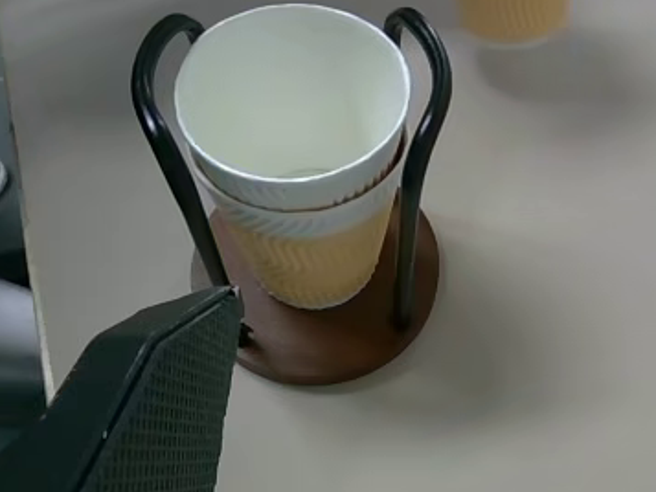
Is the separation between pixel 438,375 and the camera under 20 centimetres? -> Nope.
Of pixel 469,63 and pixel 495,384, which lies nearer to the camera? -> Pixel 495,384.
How much distance separates the camera from pixel 436,90? No need to be exact. Don't use digits. -> Twenty-one centimetres.
Depth estimate for pixel 441,439, please. No need to be exact. Don't use digits. -> Twenty-eight centimetres.
Tell me how far into the scene pixel 482,465 sits, measured from the camera. No need to be exact. Don't use digits. -> Twenty-seven centimetres.
Where along the depth axis is pixel 634,408, counting from the camera? No need to be exact. Don't use digits. -> Twenty-eight centimetres.
